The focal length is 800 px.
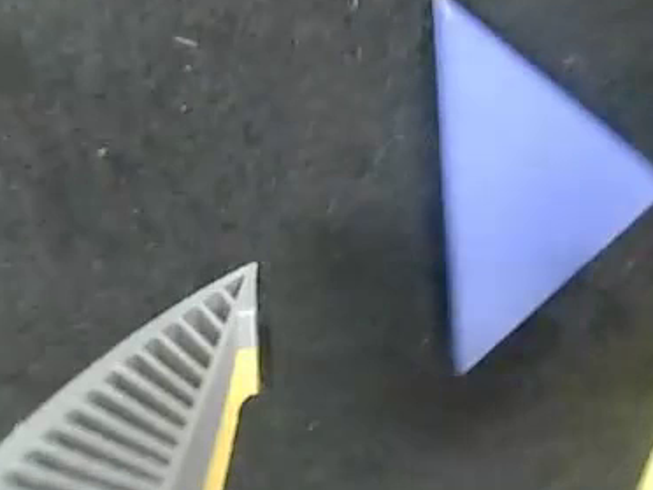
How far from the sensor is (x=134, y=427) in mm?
96

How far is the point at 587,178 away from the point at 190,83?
0.214ft

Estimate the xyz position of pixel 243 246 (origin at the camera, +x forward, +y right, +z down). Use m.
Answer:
(0.138, -0.014, 0.000)

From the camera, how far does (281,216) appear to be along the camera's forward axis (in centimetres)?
13.5

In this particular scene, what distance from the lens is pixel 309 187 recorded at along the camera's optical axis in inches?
5.19

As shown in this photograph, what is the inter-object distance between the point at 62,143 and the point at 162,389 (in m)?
0.05

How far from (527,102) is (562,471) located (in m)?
0.08

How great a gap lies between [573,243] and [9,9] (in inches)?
3.82

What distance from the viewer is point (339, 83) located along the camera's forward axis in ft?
0.40

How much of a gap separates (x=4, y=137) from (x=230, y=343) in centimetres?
5.1

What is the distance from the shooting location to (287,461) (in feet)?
0.54

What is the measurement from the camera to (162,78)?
0.12 metres

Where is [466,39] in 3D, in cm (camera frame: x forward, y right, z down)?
(11.8, 2.1, -3.1)

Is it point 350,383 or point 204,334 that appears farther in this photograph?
point 350,383

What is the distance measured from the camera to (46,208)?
0.436ft

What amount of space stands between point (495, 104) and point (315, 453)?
3.15 inches

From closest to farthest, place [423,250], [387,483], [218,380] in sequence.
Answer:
[218,380] → [423,250] → [387,483]

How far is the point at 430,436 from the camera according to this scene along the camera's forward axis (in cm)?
16.1

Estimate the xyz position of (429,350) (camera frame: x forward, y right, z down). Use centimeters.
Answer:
(15.0, 1.9, 1.9)

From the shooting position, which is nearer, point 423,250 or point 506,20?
point 506,20

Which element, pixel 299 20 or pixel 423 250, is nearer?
pixel 299 20

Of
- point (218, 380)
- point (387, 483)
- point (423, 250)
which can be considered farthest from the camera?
point (387, 483)

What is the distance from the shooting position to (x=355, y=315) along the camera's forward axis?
146 millimetres
